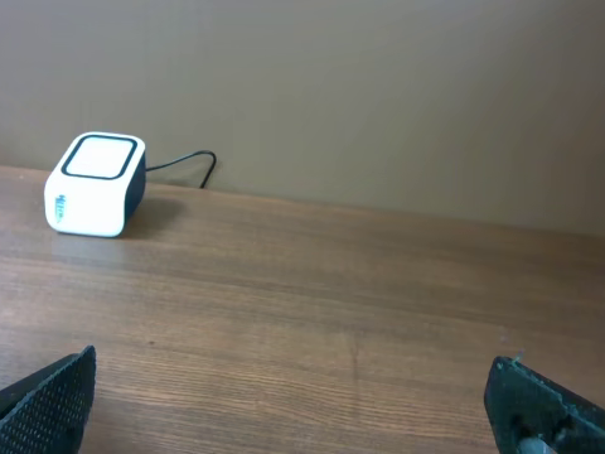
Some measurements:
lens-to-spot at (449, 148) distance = 60 centimeters.
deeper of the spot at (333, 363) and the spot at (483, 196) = The spot at (483, 196).
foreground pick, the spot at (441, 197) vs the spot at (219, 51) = The spot at (219, 51).
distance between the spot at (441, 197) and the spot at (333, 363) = 39 centimeters.
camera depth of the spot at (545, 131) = 59 centimeters.
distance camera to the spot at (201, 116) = 58 centimeters.
